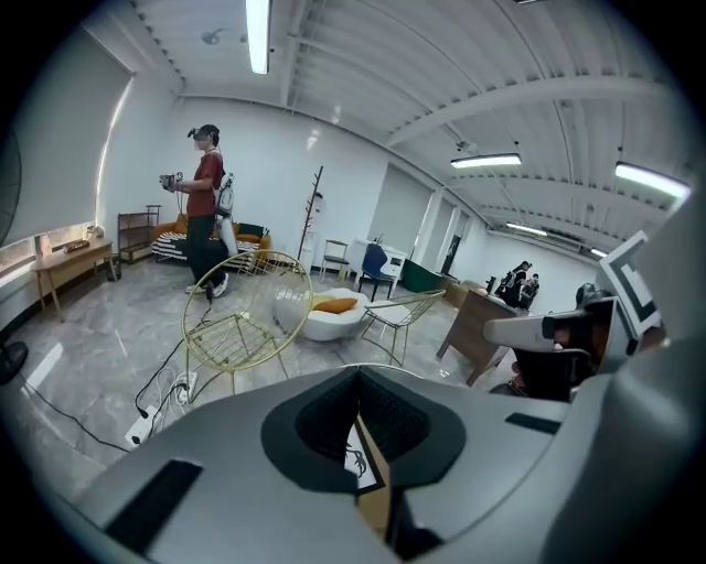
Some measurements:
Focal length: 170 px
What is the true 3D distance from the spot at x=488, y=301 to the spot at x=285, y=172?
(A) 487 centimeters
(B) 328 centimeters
B
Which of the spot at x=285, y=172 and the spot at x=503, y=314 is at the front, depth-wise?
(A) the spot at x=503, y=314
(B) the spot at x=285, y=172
A
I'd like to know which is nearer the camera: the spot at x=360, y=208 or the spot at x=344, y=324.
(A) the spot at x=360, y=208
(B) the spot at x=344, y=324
B
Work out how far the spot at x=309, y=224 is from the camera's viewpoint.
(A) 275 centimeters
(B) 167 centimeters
A
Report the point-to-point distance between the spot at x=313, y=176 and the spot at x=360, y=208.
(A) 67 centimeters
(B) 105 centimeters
B
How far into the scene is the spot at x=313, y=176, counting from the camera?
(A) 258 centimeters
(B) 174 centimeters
A
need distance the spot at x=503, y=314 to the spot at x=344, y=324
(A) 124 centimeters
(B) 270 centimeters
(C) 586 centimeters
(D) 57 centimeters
A
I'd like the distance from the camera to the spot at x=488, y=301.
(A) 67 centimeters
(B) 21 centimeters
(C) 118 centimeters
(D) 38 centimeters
C
